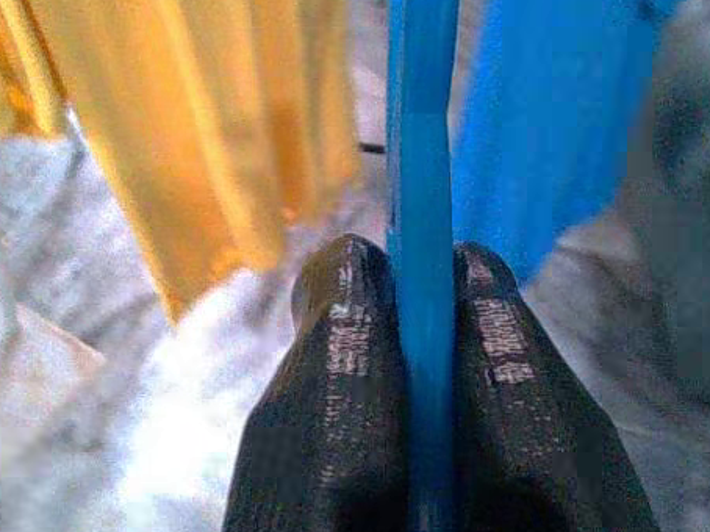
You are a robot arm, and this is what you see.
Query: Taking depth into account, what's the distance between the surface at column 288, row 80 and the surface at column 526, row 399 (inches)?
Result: 24.9in
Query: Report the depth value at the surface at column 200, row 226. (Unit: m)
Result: 0.723m
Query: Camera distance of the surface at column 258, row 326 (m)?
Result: 0.933m
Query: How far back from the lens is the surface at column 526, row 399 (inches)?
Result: 2.5in
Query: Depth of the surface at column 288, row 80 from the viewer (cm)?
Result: 65.5cm
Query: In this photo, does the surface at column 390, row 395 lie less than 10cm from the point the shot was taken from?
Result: Yes
